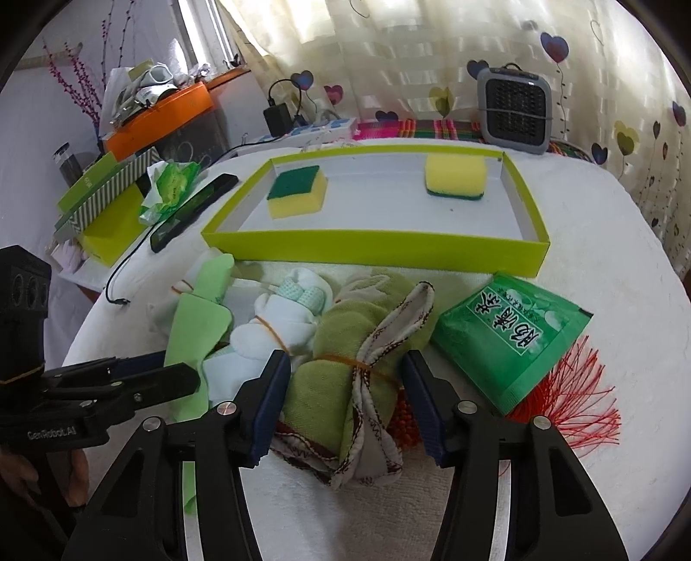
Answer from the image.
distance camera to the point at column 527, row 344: 11 centimetres
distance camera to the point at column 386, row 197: 24 centimetres
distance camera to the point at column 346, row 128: 41 centimetres
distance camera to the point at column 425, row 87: 38 centimetres
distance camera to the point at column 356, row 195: 25 centimetres
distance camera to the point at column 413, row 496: 9 centimetres
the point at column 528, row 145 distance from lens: 28 centimetres
